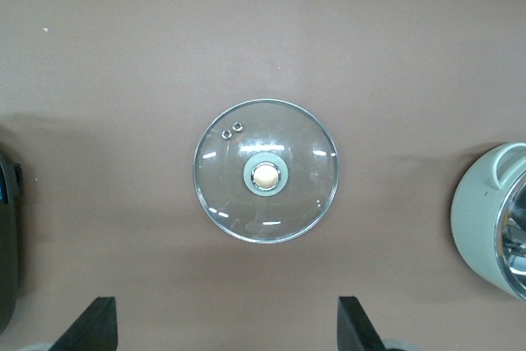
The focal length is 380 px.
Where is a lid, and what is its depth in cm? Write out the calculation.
Position in the image: (266, 171)
Endpoints: (194, 170), (338, 170)
Size in pixels = 338 - 194 = 144 px
Real size ≈ 24.2 cm
Distance = focal length × real size / size in pixels = 380 × 24.2 / 144 = 63.9 cm
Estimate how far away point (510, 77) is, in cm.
61.8
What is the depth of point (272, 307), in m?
0.653
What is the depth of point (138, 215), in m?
0.637
